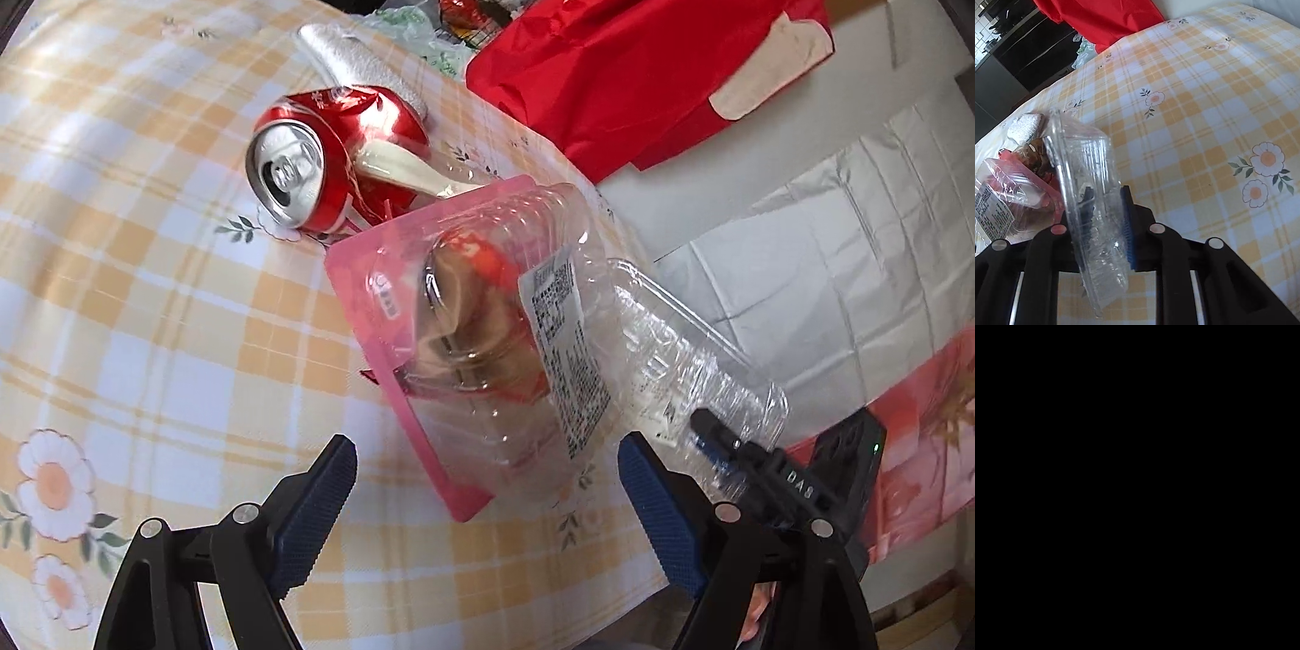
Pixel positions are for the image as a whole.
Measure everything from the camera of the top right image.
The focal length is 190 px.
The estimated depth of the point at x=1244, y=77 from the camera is 22 cm.
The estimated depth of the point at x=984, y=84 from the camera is 148 cm.
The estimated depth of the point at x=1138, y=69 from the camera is 34 cm.
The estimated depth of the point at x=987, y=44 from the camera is 148 cm.
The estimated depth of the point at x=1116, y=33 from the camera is 42 cm.
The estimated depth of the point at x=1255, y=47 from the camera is 24 cm.
